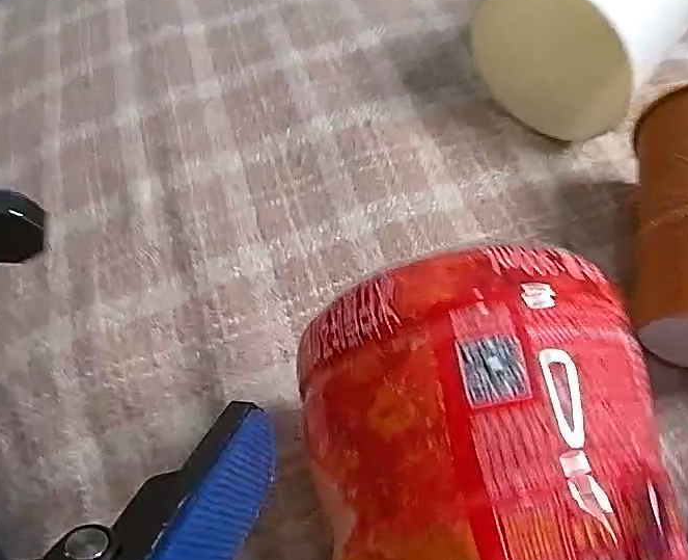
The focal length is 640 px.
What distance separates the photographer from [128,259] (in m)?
0.231

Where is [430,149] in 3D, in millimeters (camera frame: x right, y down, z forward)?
(34, -53, 253)

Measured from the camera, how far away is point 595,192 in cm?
24.0

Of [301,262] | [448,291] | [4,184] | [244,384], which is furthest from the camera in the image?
[4,184]

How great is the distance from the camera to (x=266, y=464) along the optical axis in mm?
119

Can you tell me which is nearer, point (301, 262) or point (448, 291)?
point (448, 291)

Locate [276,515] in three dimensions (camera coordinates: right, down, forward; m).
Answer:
(-0.023, 0.070, 0.182)

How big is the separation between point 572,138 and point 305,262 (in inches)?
4.70

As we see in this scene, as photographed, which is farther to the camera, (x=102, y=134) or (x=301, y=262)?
(x=102, y=134)

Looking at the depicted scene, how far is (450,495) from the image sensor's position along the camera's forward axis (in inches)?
4.22

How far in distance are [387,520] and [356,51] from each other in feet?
0.748

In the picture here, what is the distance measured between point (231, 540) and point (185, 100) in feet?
0.710

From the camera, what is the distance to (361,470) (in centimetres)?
12.0

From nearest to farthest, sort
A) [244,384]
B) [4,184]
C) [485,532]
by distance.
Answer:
[485,532]
[244,384]
[4,184]

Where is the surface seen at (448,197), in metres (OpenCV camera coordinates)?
(0.040, -0.031, 0.241)

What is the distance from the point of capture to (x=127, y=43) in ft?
0.978

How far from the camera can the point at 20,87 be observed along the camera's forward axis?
0.944 feet

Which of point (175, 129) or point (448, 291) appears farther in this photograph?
point (175, 129)

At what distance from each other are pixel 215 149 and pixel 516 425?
188 mm

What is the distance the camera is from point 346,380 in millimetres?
128

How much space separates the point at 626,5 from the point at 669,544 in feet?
0.618

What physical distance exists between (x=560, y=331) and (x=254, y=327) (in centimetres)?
12.1

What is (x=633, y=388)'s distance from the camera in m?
0.118
